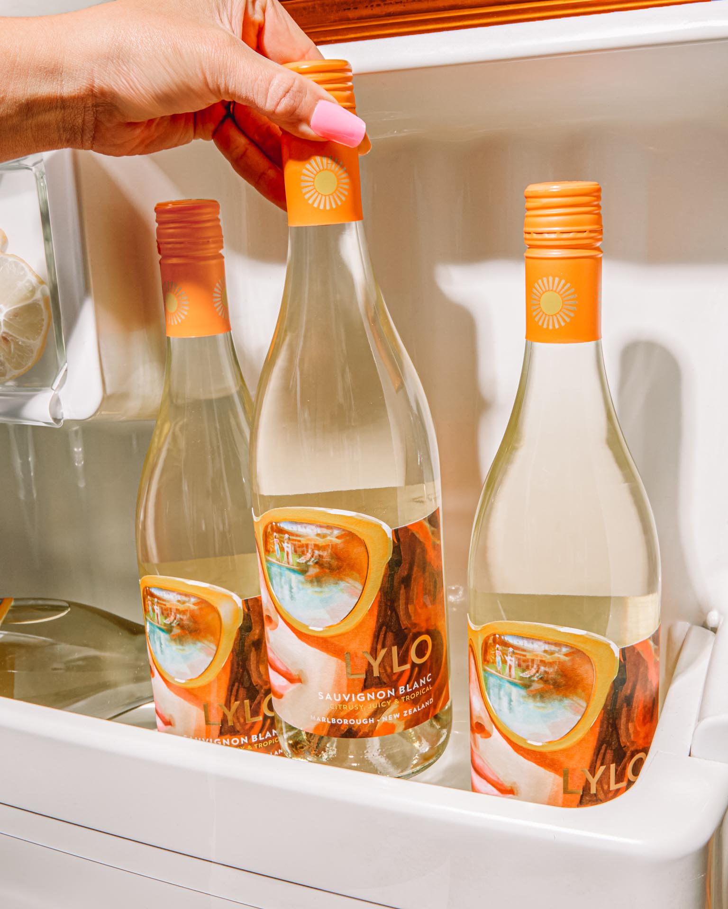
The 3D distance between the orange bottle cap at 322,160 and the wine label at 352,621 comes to 18.2 centimeters.
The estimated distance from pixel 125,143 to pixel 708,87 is 25.5 centimeters.
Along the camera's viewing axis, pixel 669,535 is 58.4 centimeters out.
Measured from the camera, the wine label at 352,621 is 51.5 centimeters away.
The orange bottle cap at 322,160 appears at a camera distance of 50.2 centimeters.
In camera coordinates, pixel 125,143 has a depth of 58.3 centimeters.
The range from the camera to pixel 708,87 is 51.6 centimeters.
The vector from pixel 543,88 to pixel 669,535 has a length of 20.5 centimeters.
